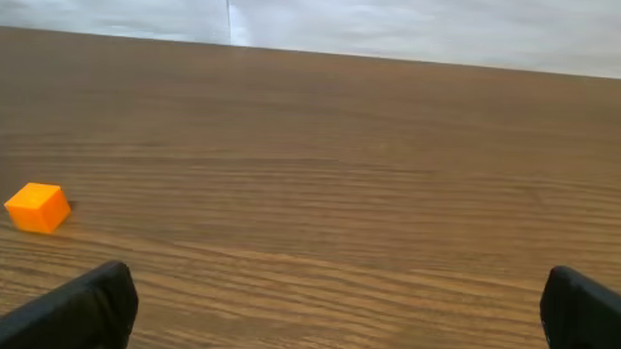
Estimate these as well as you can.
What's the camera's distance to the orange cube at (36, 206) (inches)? about 12 in
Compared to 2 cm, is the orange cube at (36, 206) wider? yep
